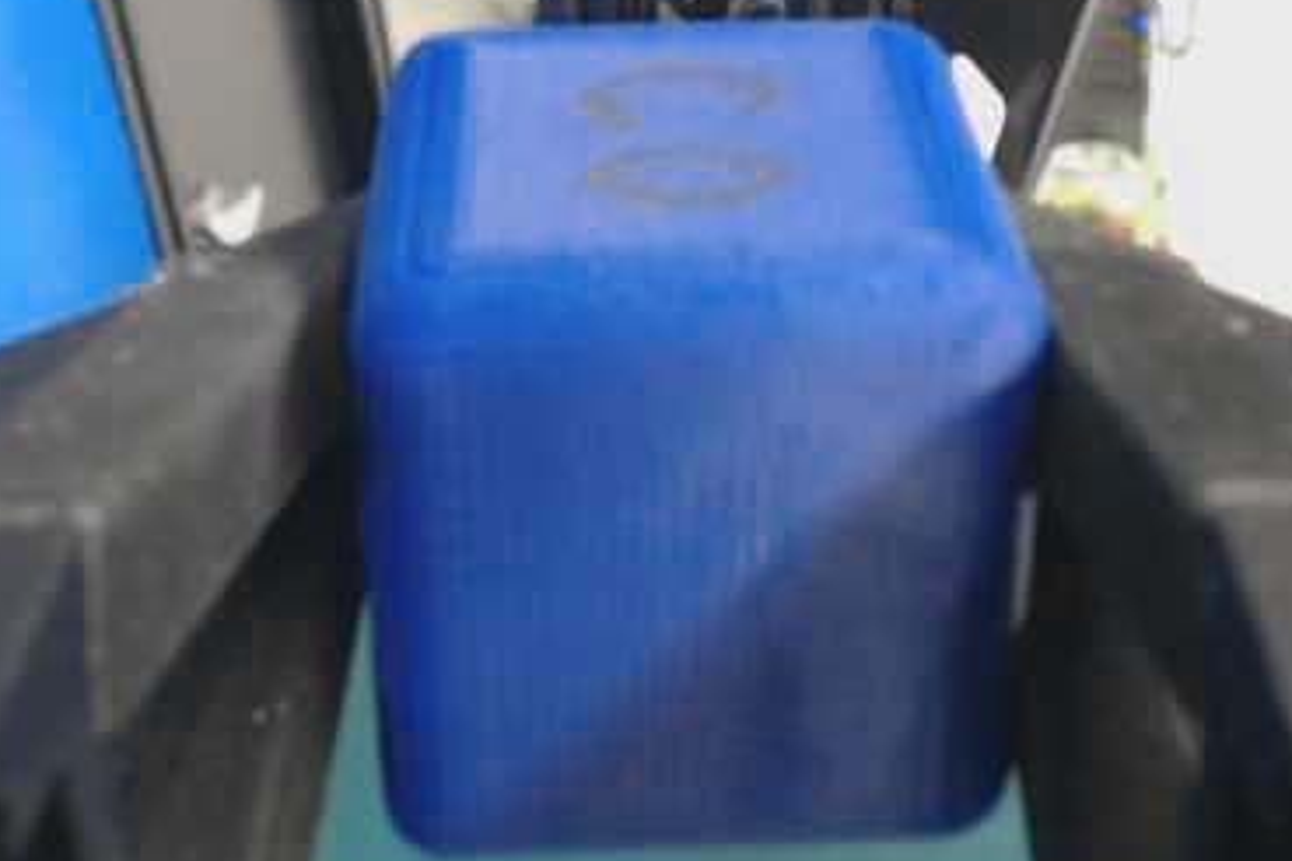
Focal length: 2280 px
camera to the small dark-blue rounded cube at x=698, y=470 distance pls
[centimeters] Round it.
roughly 11 cm
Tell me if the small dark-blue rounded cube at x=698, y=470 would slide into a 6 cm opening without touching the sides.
yes
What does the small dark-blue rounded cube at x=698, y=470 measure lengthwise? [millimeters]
roughly 49 mm
